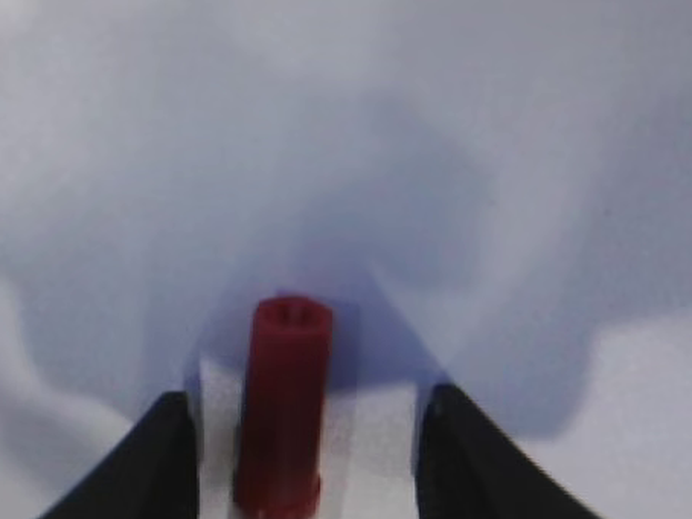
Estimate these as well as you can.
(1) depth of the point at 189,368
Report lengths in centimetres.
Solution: about 12.1 centimetres
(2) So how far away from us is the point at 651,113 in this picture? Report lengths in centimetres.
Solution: about 10.0 centimetres
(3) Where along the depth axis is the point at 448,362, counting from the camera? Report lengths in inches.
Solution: about 4.6 inches
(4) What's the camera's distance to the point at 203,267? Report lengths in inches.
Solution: about 4.5 inches
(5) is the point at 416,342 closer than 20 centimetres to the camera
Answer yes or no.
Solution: yes
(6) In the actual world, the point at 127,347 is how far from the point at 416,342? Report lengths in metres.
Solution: about 0.047 metres
